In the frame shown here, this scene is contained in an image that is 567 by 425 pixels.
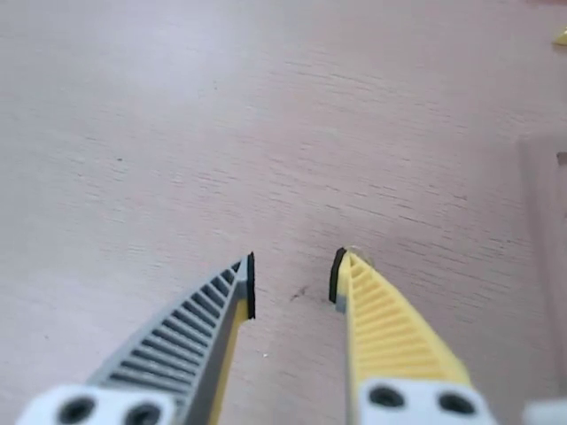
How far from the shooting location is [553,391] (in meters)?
0.159

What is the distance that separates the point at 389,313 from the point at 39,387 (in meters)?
0.146

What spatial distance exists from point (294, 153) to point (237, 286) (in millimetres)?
75

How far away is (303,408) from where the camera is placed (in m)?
0.161

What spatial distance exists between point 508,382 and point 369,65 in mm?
140

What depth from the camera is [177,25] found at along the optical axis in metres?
0.176

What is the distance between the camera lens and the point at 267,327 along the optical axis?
164mm

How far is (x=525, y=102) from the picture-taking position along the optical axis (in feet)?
0.557

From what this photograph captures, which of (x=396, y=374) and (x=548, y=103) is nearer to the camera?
(x=396, y=374)

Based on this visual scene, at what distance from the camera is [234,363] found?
16.3cm

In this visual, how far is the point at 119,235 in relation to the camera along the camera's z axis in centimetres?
16.8

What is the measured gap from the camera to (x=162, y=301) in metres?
0.166

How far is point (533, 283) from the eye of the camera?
0.163 metres

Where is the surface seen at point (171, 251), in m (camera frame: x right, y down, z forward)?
(-0.042, 0.018, 0.167)

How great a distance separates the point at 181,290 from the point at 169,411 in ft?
0.325

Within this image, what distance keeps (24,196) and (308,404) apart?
145mm

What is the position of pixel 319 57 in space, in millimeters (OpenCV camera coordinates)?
(20, -64, 173)

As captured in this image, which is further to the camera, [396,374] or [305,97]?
[305,97]

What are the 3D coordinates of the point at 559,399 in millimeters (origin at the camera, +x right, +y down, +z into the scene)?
(114, 77, 159)

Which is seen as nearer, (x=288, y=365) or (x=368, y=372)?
(x=368, y=372)

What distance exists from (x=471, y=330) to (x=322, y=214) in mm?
75
